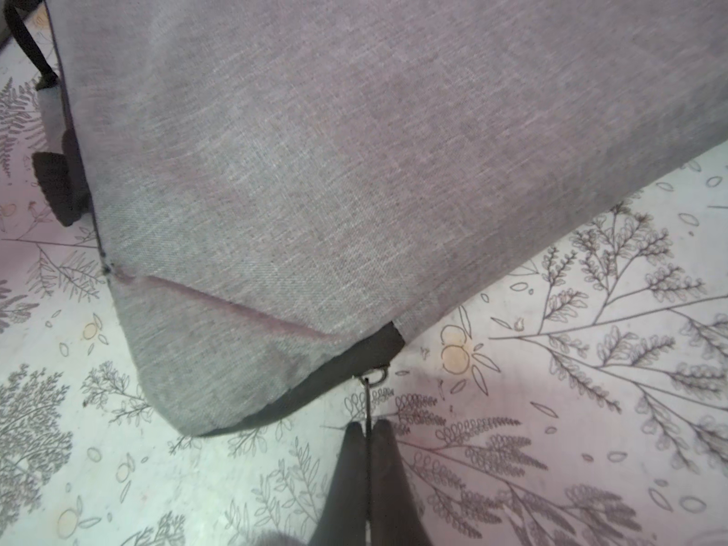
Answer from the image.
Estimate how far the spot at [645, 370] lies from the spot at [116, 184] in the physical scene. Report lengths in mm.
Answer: Roughly 203mm in a straight line.
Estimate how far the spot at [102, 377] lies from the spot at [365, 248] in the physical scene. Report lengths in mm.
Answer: Roughly 138mm in a straight line.
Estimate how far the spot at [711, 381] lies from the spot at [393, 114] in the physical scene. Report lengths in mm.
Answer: Roughly 138mm in a straight line.
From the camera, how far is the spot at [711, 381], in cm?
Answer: The depth is 10.4cm.
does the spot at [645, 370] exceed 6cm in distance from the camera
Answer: yes
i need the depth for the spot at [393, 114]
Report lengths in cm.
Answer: Roughly 10.0cm.
